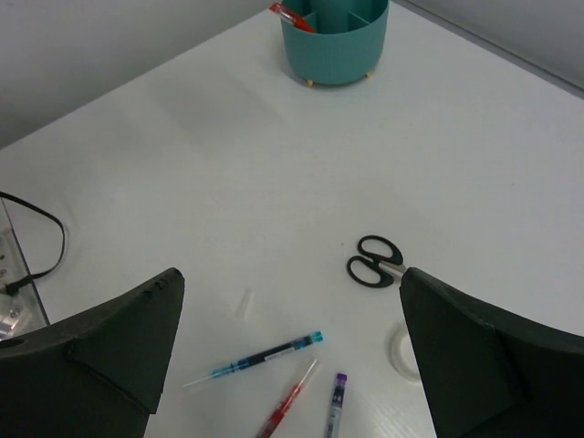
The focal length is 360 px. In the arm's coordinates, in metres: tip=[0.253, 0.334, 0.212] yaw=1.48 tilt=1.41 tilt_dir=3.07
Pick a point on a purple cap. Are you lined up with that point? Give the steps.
Purple cap: at (337, 400)
Spot straight below the gripper: (318, 373)
Offset right in the image ≈ 0.016 m
Offset up in the image ≈ -0.024 m
Image right, in the arm's axes = (cos(yaw), sin(yaw)) = (cos(1.48), sin(1.48)) = (0.091, 0.996)
Image up, in the arm's axes = (-sin(yaw), cos(yaw)) = (-0.996, 0.091)
Move = offset right × image right + offset up × image up = 0.016 × (0.091, 0.996) + (-0.024) × (-0.996, 0.091) = (0.025, 0.014) m
Target = tip + move = (0.253, 0.334) + (0.025, 0.014) = (0.278, 0.348) m
Length of the move = √(0.025² + 0.014²) = 0.029 m
Lined up (within 0.02 m)? 0.029 ≥ 0.02, so no
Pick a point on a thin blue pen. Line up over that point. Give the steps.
Thin blue pen: at (265, 359)
Spot straight below the gripper: (318, 373)
Offset right in the image ≈ -0.049 m
Offset up in the image ≈ 0.013 m
Image right, in the arm's axes = (cos(yaw), sin(yaw)) = (cos(1.48), sin(1.48)) = (0.091, 0.996)
Image up, in the arm's axes = (-sin(yaw), cos(yaw)) = (-0.996, 0.091)
Move = offset right × image right + offset up × image up = -0.049 × (0.091, 0.996) + 0.013 × (-0.996, 0.091) = (-0.017, -0.048) m
Target = tip + move = (0.253, 0.334) + (-0.017, -0.048) = (0.236, 0.286) m
Length of the move = √((-0.017)² + (-0.048)²) = 0.051 m
Lined up before moving (within 0.02 m)? 0.051 ≥ 0.02, so no
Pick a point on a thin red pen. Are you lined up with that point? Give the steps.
Thin red pen: at (292, 15)
Spot straight below the gripper: (318, 373)
Offset right in the image ≈ -0.011 m
Offset up in the image ≈ 0.411 m
Image right, in the arm's axes = (cos(yaw), sin(yaw)) = (cos(1.48), sin(1.48)) = (0.091, 0.996)
Image up, in the arm's axes = (-sin(yaw), cos(yaw)) = (-0.996, 0.091)
Move = offset right × image right + offset up × image up = -0.011 × (0.091, 0.996) + 0.411 × (-0.996, 0.091) = (-0.410, 0.026) m
Target = tip + move = (0.253, 0.334) + (-0.410, 0.026) = (-0.157, 0.360) m
Length of the move = √((-0.410)² + 0.026²) = 0.411 m
Lined up (within 0.02 m)? 0.411 ≥ 0.02, so no
